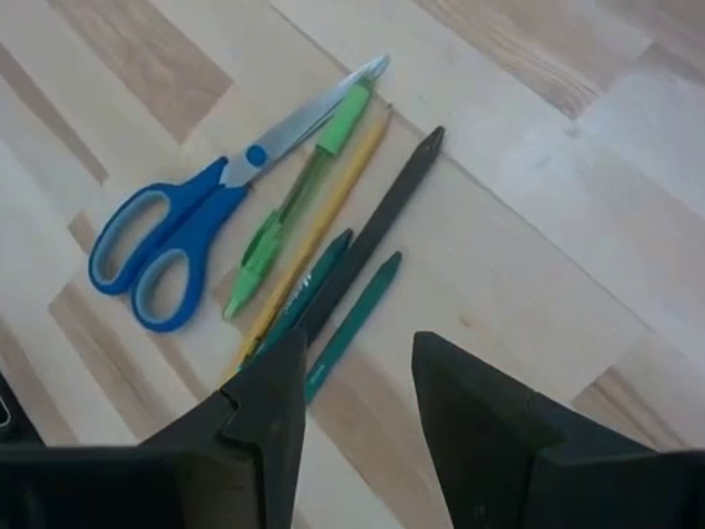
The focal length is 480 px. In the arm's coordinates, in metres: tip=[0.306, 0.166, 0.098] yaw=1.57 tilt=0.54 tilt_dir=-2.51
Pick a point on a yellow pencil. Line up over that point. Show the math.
Yellow pencil: pixel (367, 146)
Spot straight below the gripper: (424, 325)
Gap right in the picture ~ -0.025 m
Gap up in the picture ~ 0.086 m
Picture right, in the arm's axes = (cos(yaw), sin(yaw)) = (cos(1.57), sin(1.57)) = (0.001, 1.000)
Picture up, in the arm's axes = (-sin(yaw), cos(yaw)) = (-1.000, 0.001)
Move = gap right * picture right + gap up * picture up = -0.025 * (0.001, 1.000) + 0.086 * (-1.000, 0.001) = (-0.086, -0.025) m
Target = tip + move = (0.306, 0.166) + (-0.086, -0.025) = (0.220, 0.141) m
Length of the move = sqrt((-0.086)**2 + (-0.025)**2) = 0.090 m
Already lined up (within 0.02 m)? 0.090 >= 0.02, so no
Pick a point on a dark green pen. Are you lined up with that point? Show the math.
Dark green pen: pixel (384, 276)
Spot straight below the gripper: (424, 325)
Gap right in the picture ~ -0.018 m
Gap up in the picture ~ 0.022 m
Picture right, in the arm's axes = (cos(yaw), sin(yaw)) = (cos(1.57), sin(1.57)) = (0.001, 1.000)
Picture up, in the arm's axes = (-sin(yaw), cos(yaw)) = (-1.000, 0.001)
Move = gap right * picture right + gap up * picture up = -0.018 * (0.001, 1.000) + 0.022 * (-1.000, 0.001) = (-0.022, -0.018) m
Target = tip + move = (0.306, 0.166) + (-0.022, -0.018) = (0.284, 0.148) m
Length of the move = sqrt((-0.022)**2 + (-0.018)**2) = 0.028 m
Lined up (within 0.02 m)? 0.028 >= 0.02, so no
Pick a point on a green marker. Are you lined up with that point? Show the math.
Green marker: pixel (273, 232)
Spot straight below the gripper: (424, 325)
Gap right in the picture ~ -0.073 m
Gap up in the picture ~ 0.045 m
Picture right, in the arm's axes = (cos(yaw), sin(yaw)) = (cos(1.57), sin(1.57)) = (0.001, 1.000)
Picture up, in the arm's axes = (-sin(yaw), cos(yaw)) = (-1.000, 0.001)
Move = gap right * picture right + gap up * picture up = -0.073 * (0.001, 1.000) + 0.045 * (-1.000, 0.001) = (-0.045, -0.073) m
Target = tip + move = (0.306, 0.166) + (-0.045, -0.073) = (0.261, 0.093) m
Length of the move = sqrt((-0.045)**2 + (-0.073)**2) = 0.086 m
Lined up (within 0.02 m)? 0.086 >= 0.02, so no
